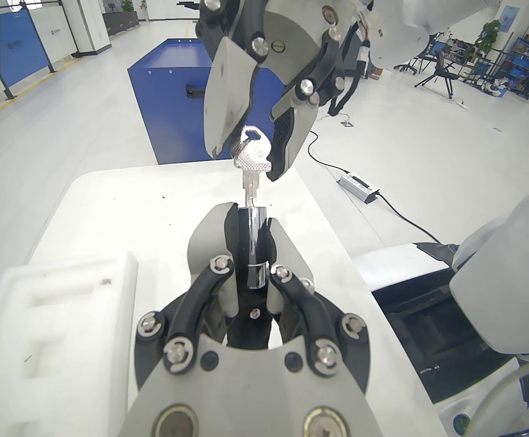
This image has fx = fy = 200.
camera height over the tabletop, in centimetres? roughly 32 centimetres
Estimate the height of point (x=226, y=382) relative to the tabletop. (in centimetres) roughly 25 centimetres
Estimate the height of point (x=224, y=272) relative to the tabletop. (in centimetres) roughly 24 centimetres
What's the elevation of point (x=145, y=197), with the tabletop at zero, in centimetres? roughly 0 centimetres
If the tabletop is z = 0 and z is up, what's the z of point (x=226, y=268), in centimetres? roughly 24 centimetres
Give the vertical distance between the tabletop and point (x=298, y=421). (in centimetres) roughly 26 centimetres
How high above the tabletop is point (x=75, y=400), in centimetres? roughly 4 centimetres
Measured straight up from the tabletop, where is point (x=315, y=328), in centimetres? roughly 25 centimetres
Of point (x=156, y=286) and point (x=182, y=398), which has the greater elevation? point (x=182, y=398)
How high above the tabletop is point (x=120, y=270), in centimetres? roughly 4 centimetres
